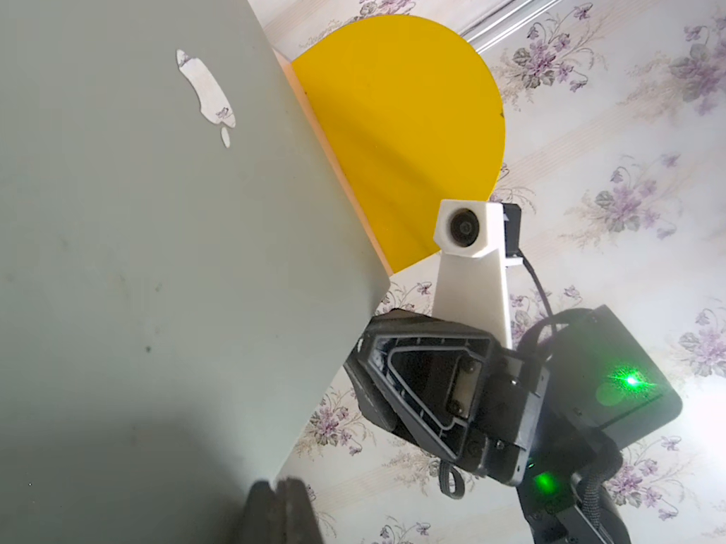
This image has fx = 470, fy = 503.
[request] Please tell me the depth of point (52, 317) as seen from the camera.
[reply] Somewhere near 2.7 in.
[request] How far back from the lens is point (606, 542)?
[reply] Depth: 13.2 in.
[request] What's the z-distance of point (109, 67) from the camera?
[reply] Looks like 4.4 in.
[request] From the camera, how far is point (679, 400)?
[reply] Around 12.8 in.
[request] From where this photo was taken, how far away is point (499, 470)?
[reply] That's 10.5 in.
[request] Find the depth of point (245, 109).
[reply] Depth: 8.0 in.
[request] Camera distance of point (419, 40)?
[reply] Approximately 15.5 in.
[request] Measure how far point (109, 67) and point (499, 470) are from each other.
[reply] My estimate is 9.9 in.
